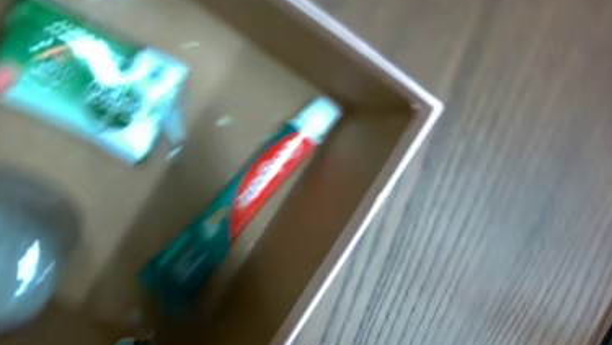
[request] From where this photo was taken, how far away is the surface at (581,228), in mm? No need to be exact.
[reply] Approximately 388 millimetres.
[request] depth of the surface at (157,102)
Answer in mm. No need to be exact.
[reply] Approximately 263 millimetres.
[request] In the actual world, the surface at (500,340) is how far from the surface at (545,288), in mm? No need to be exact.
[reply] Approximately 47 millimetres.
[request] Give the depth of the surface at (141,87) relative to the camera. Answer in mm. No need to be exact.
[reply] Approximately 259 millimetres.
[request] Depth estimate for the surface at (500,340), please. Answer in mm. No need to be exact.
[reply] Approximately 381 millimetres.
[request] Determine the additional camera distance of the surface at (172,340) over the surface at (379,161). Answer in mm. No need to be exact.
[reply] Approximately 63 millimetres.
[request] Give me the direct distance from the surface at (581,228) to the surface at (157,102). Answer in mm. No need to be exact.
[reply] Approximately 298 millimetres.
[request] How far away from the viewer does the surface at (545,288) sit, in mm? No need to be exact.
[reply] Approximately 386 millimetres.
